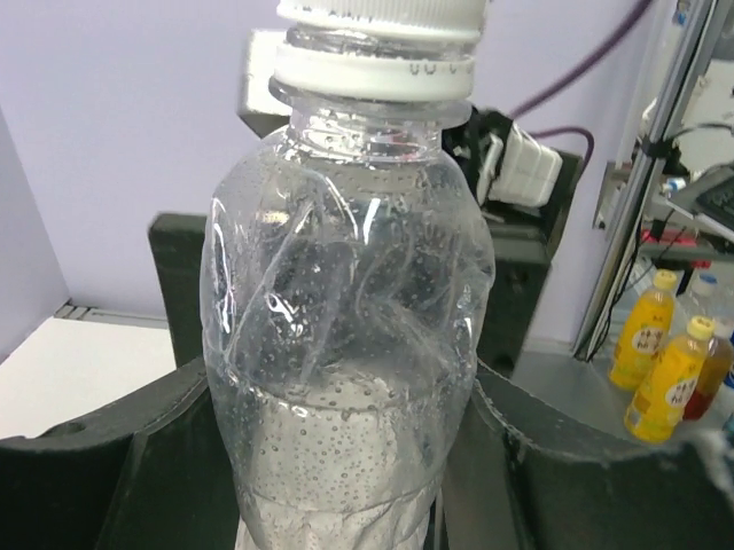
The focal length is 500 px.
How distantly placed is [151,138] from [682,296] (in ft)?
2.930

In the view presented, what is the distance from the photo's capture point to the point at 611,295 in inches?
33.33

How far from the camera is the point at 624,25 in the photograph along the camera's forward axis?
71.3 centimetres

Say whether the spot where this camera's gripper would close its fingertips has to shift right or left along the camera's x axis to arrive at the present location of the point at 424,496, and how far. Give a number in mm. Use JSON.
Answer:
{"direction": "right", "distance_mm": 17}

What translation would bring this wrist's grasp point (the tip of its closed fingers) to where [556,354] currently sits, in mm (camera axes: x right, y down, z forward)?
(360, 130, 775)

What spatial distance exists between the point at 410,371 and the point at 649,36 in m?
0.834

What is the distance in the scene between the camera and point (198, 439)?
9.2cm

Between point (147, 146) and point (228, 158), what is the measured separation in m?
0.141

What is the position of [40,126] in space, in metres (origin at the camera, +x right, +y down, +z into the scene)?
(-0.553, -0.252, 0.831)

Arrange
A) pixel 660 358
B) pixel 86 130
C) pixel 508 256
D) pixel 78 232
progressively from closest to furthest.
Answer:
pixel 508 256 < pixel 660 358 < pixel 86 130 < pixel 78 232

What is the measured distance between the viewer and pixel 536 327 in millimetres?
954

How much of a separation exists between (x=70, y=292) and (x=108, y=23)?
0.558m

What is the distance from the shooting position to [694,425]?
78.0 cm

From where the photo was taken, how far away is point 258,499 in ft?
0.285

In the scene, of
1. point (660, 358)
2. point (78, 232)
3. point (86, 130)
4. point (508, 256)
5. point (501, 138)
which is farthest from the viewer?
point (78, 232)

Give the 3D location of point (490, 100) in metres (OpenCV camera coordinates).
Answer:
(0.192, -0.272, 0.776)

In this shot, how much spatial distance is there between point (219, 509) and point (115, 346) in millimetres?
911

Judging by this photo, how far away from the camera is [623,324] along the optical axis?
898mm

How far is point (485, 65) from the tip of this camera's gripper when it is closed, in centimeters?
71.0

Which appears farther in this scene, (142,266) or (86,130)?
(142,266)

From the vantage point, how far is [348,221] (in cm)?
7.4

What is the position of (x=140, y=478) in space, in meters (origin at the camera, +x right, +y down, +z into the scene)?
(-0.032, 0.028, 0.068)

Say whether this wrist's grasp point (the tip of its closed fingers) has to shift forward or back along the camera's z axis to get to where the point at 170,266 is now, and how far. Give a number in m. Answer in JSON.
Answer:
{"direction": "forward", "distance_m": 0.022}

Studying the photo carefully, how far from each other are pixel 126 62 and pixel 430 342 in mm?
848

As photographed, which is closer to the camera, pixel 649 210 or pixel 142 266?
pixel 649 210

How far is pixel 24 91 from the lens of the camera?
2.624ft

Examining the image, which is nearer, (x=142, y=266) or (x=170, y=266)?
(x=170, y=266)
